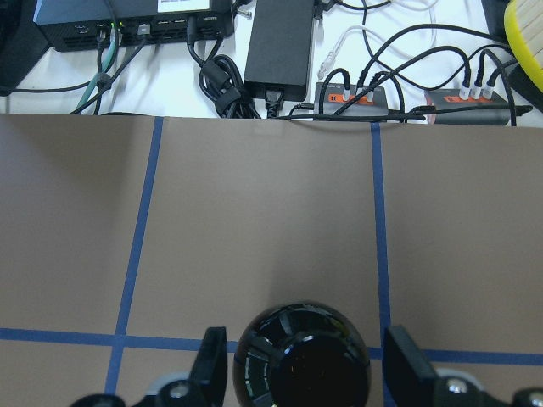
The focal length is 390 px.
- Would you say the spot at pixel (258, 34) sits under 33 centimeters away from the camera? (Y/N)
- N.
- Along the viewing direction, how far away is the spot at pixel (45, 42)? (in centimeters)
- 57.1 centimeters.
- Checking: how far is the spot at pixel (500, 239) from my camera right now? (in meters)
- 0.384 meters.
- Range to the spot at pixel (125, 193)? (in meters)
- 0.409 meters.
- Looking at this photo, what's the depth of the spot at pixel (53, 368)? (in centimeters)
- 34.7 centimeters.
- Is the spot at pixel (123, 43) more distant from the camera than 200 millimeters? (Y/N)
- Y.
